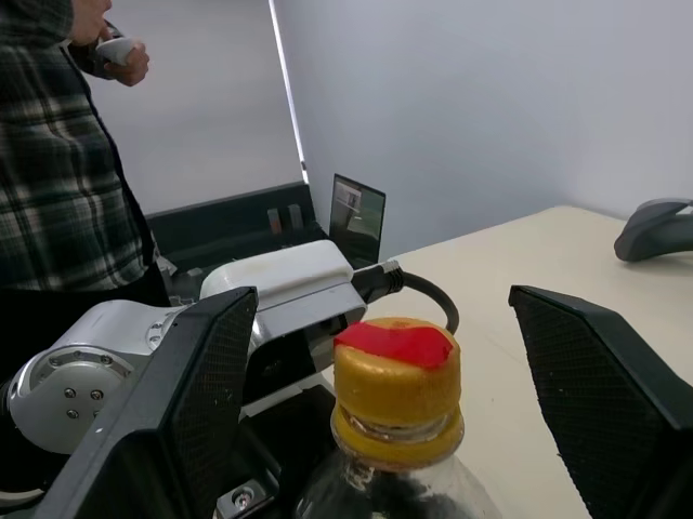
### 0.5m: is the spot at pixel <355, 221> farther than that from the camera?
Yes

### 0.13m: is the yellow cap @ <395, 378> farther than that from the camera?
No

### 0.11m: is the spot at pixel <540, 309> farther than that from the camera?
No

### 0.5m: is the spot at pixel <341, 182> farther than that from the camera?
Yes

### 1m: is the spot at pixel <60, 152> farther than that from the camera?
No

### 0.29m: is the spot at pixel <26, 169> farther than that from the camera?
Yes

